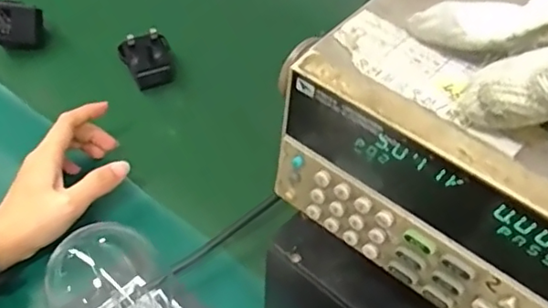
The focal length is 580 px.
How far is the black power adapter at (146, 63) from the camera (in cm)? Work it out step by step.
Edge pixels: (139, 34), (157, 88)
True size ≈ 5.4 cm
Size in pixels = √((157 - 139)² + (88 - 34)²) = 57 px
Distance = focal length · true size / size in pixels = 580 · 5.4 / 57 = 54.9 cm
